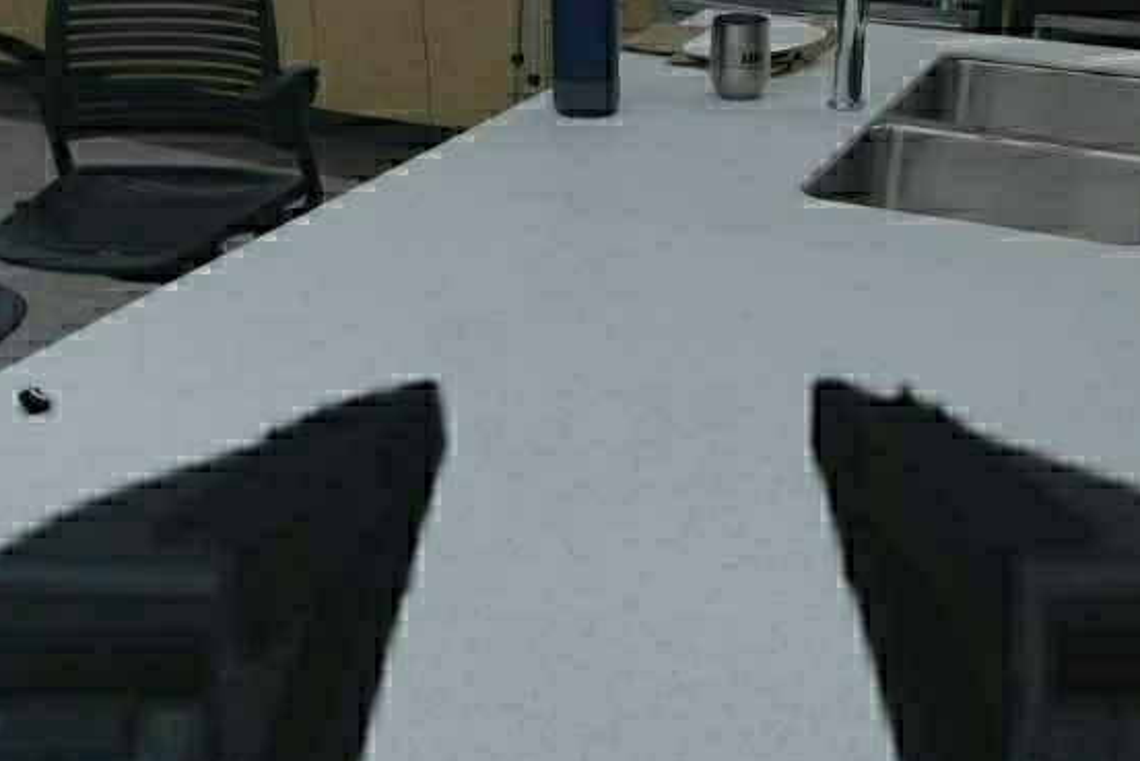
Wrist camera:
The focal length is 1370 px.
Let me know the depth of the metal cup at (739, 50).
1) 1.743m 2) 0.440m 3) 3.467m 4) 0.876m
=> 1
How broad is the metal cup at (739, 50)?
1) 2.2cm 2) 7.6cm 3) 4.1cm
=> 2
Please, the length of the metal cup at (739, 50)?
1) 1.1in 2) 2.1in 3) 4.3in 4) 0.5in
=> 3
